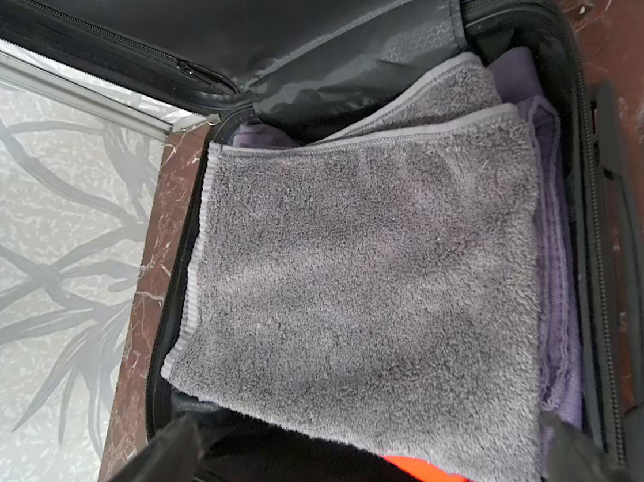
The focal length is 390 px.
If one arm comes in from the left edge of the photo and another from the right, which arm is farther from the purple cloth at x=558, y=251, left or right?
left

Going to the black handle at x=629, y=248 and then back again, does the gripper move rightward first, in the camera's view?
yes

Someone directly behind the camera, looking where it looks, wants to face the purple cloth at x=558, y=251. Should they turn right or left?
right

